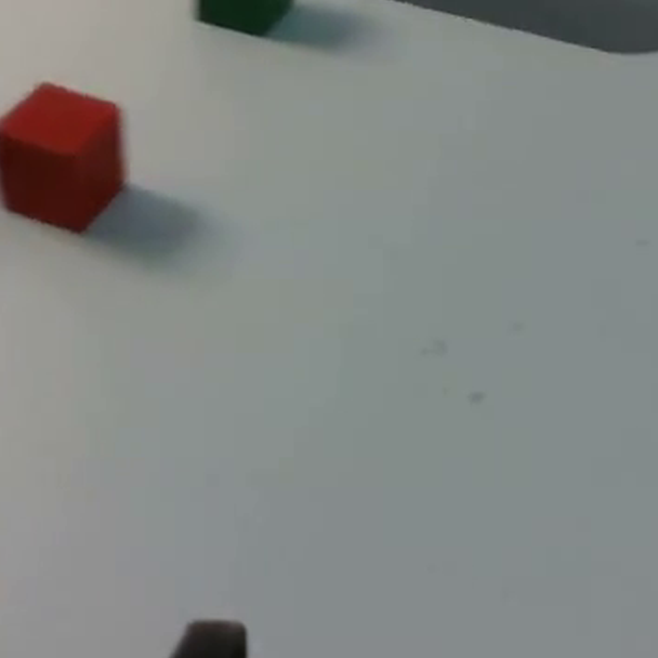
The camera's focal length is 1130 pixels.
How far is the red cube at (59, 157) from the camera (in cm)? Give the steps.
Real span ≈ 7.0 cm
Edge pixels: (39, 220), (80, 93)
Span in the image = √((80 - 39)² + (220 - 93)²) = 133 px
Distance from the camera = focal length · real span / span in the image = 1130 · 7.0 / 133 = 59.5 cm
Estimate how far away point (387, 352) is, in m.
0.55
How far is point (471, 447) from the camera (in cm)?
50.5
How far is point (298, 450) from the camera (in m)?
0.50
